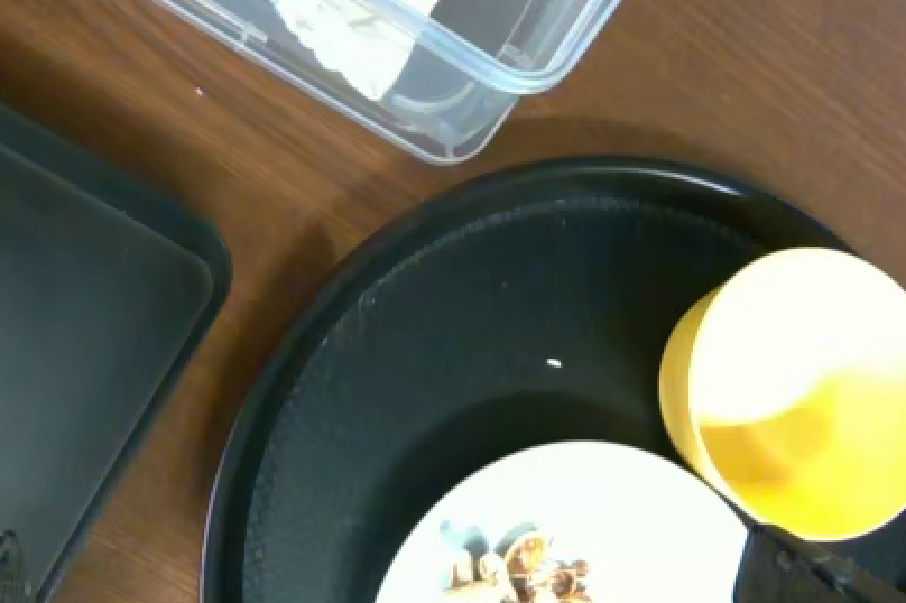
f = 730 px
The lateral move that lines the hand up with the yellow bowl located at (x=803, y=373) is 19.7 cm to the right.
Horizontally, the black tray located at (x=550, y=265) is offset from the gripper to the right.
From where the picture was taken, the yellow bowl is about 34.4 cm away.
The forward distance from the fingertips along the gripper's axis to the black tray located at (x=550, y=265) is 23.9 cm.
